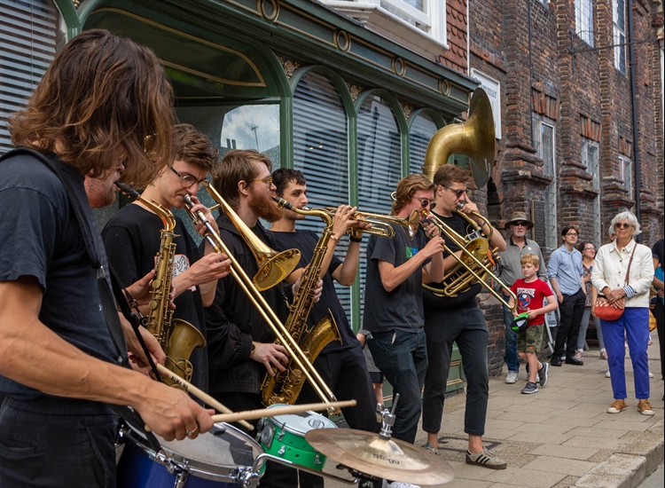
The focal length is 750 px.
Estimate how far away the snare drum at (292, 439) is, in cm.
277.1
